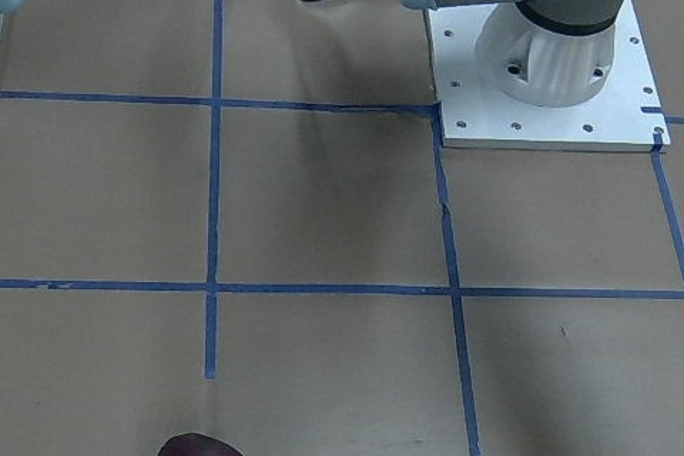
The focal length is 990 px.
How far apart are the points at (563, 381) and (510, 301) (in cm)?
9.9
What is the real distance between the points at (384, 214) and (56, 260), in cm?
33.6
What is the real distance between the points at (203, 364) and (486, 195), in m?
0.357
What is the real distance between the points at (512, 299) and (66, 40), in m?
0.582
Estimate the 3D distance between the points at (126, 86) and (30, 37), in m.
0.137
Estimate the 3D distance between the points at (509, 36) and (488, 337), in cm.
34.9
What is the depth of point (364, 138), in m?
1.081
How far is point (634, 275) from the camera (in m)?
1.000
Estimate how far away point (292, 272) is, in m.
0.984
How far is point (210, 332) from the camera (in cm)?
94.4
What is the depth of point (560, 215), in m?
1.037
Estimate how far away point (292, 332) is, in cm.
94.8
